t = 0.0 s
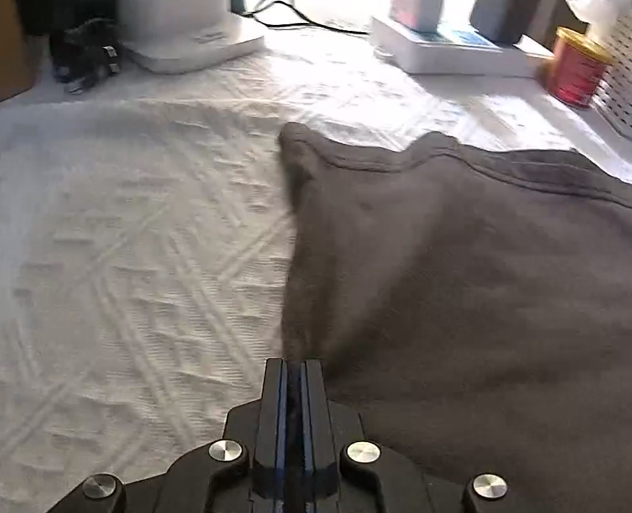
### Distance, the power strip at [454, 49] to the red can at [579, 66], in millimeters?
121 mm.

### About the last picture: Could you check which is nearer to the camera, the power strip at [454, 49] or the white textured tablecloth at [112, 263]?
The white textured tablecloth.

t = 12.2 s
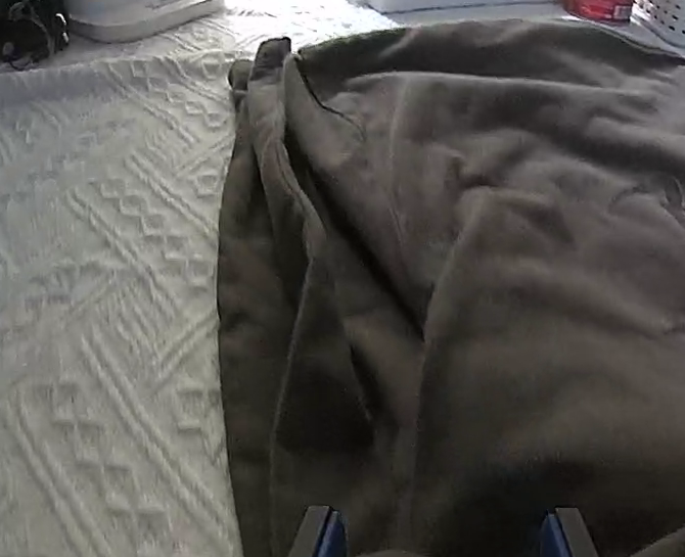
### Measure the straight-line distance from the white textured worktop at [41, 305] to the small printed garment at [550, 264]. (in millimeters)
162 mm.

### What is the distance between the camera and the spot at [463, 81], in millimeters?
253 mm.

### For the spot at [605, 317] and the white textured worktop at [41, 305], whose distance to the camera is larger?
The white textured worktop at [41, 305].

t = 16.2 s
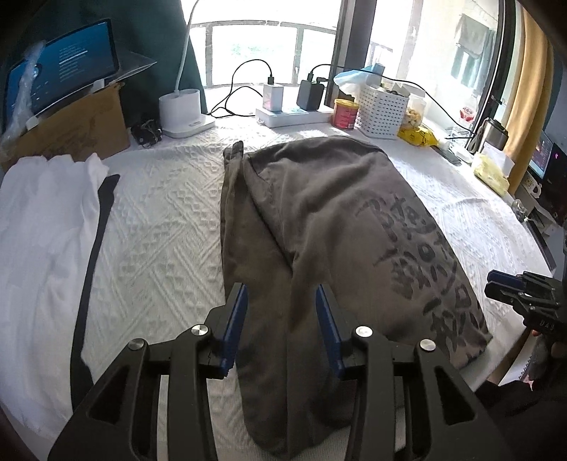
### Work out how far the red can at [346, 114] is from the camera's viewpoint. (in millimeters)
396 mm.

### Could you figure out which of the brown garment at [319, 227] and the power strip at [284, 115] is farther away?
The power strip.

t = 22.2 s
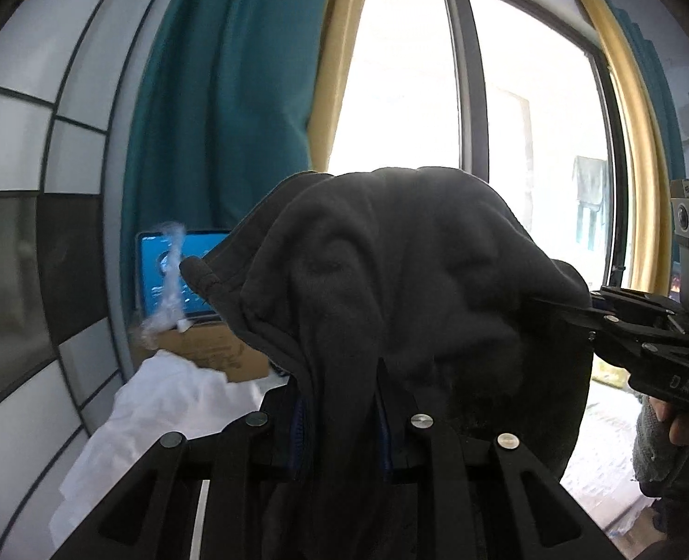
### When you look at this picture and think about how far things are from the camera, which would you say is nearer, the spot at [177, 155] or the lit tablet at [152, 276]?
The lit tablet at [152, 276].

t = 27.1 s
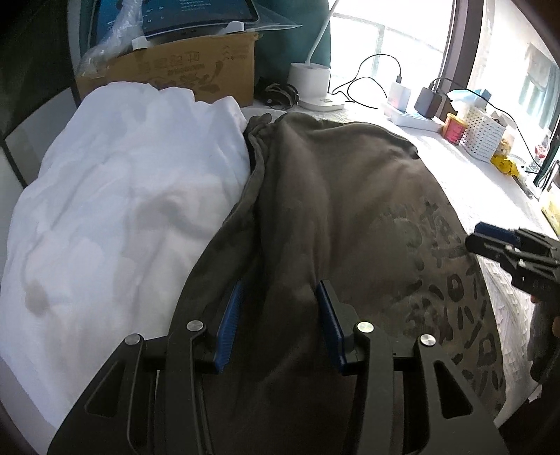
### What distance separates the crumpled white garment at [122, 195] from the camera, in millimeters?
127 mm.

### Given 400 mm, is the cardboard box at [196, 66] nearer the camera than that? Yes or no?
Yes.

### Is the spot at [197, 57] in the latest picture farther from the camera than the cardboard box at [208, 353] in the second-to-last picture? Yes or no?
No.

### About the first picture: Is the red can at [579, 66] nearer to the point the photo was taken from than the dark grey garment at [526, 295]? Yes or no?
No.

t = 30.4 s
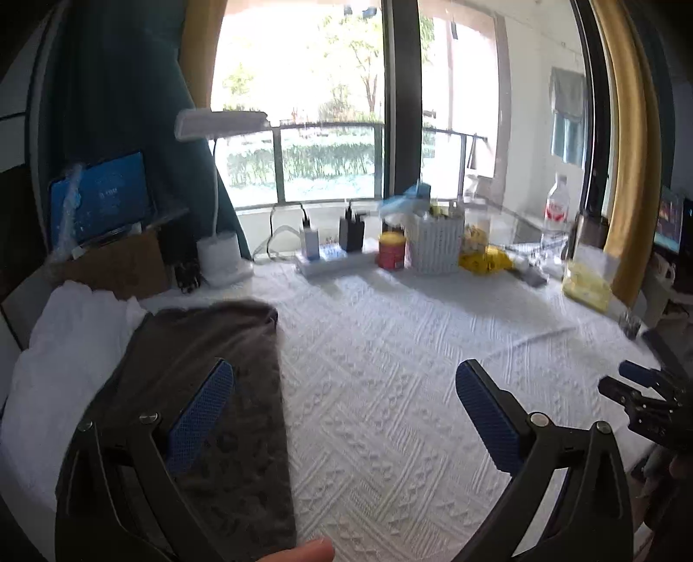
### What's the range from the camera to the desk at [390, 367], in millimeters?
279 mm.

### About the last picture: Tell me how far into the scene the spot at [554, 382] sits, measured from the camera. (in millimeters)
238 mm.

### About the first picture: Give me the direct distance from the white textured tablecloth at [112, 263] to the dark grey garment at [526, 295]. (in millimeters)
172 mm.

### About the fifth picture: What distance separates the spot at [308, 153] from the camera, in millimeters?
180 mm.

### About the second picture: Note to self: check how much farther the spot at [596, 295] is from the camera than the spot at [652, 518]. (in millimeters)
54 mm.

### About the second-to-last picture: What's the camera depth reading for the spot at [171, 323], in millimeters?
92 mm.

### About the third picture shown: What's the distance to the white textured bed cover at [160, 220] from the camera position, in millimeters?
204 mm.

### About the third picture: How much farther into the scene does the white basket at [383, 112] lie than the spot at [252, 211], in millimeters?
162 mm.

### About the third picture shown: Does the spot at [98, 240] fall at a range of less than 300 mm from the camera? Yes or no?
Yes.

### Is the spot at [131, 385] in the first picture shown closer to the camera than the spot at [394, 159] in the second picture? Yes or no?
Yes.

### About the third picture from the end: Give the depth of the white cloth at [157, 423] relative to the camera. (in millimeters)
246 mm.

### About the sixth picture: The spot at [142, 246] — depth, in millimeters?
367 mm.

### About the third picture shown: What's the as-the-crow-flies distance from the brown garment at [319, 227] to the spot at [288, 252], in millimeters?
35 mm.

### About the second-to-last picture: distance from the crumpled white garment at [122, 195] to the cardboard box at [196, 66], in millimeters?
206 mm.

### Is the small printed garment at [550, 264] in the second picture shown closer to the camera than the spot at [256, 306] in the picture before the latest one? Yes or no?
No.

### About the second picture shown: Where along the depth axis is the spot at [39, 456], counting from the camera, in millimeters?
154 mm.

